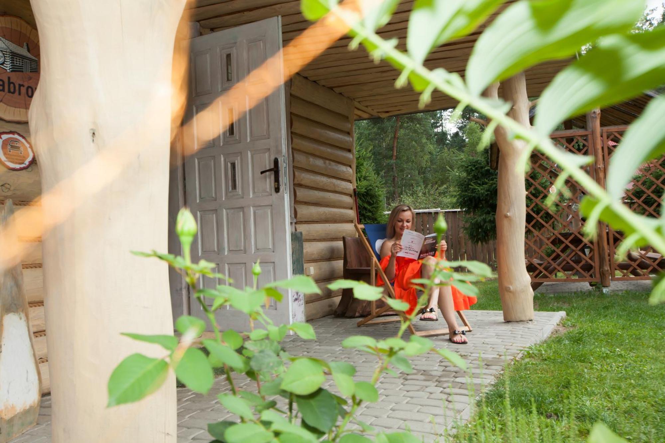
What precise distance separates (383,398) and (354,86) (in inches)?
181

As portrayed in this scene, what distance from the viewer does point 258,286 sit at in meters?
4.30

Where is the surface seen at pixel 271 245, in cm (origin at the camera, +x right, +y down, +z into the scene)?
(-50, 20, 438)

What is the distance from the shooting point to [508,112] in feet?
16.0

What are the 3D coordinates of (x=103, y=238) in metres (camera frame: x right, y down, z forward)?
(-0.58, 0.04, 1.36)

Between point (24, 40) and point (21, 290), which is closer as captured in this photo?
point (21, 290)

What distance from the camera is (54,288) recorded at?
1368 mm

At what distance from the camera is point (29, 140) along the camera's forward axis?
3418mm

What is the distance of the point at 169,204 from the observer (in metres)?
5.43

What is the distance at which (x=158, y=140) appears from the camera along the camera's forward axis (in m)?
1.47

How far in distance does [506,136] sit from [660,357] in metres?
2.04

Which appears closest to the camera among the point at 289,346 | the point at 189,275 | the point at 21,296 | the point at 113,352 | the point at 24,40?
the point at 189,275

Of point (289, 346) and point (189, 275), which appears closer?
point (189, 275)

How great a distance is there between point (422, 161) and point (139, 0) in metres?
26.4

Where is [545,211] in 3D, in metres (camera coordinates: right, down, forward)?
(2.98, -0.13, 7.47)

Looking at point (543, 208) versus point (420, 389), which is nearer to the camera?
point (420, 389)

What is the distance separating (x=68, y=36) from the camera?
4.52 ft

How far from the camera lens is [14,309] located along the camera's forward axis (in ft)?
8.78

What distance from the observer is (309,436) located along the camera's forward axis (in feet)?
1.74

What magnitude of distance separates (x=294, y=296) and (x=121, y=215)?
393cm

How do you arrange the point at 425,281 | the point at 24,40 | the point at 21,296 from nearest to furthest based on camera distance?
1. the point at 425,281
2. the point at 21,296
3. the point at 24,40

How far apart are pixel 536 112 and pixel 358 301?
18.9ft

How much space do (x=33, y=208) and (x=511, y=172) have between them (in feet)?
12.7
